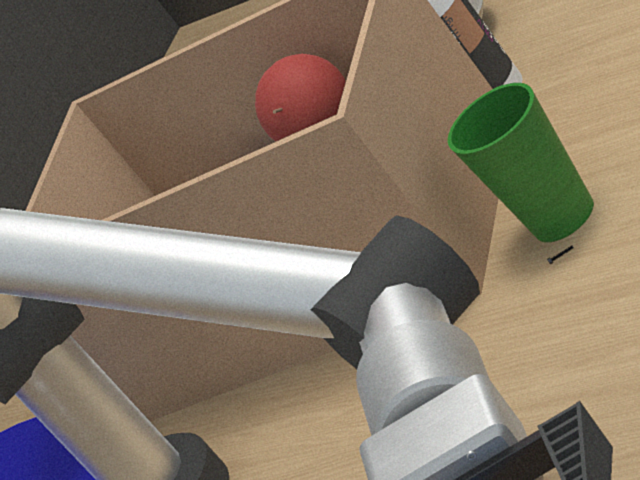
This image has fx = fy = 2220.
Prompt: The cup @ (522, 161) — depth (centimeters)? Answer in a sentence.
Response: It's roughly 146 cm from the lens.

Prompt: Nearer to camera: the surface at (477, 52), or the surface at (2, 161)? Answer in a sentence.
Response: The closer one is the surface at (477, 52).

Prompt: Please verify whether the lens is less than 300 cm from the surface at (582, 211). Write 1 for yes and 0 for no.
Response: 1

